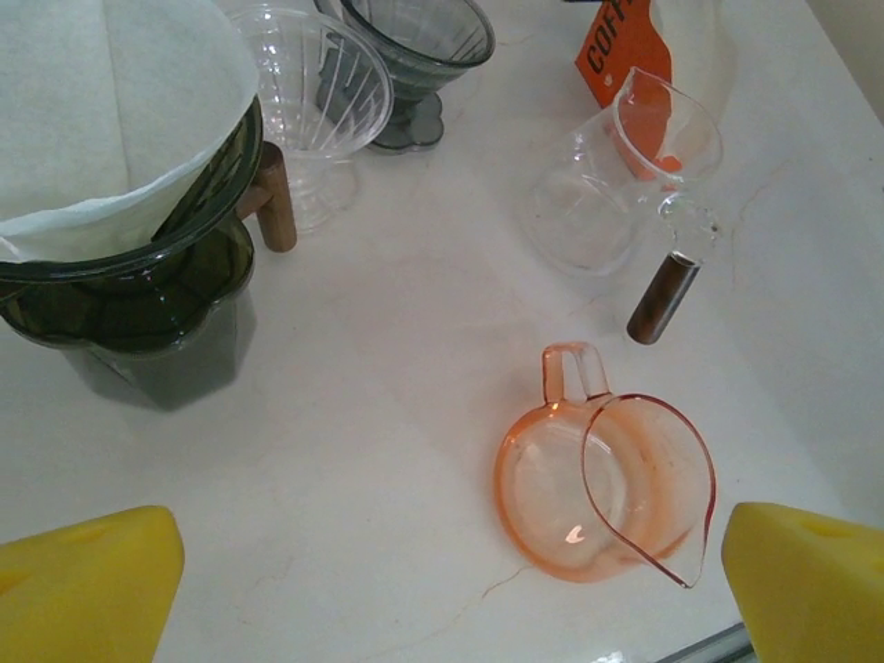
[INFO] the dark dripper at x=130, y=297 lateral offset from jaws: 12.1 cm to the left
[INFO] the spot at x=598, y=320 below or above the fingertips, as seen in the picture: above
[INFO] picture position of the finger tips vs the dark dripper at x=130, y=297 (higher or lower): lower
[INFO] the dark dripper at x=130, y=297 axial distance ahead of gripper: 11.9 cm
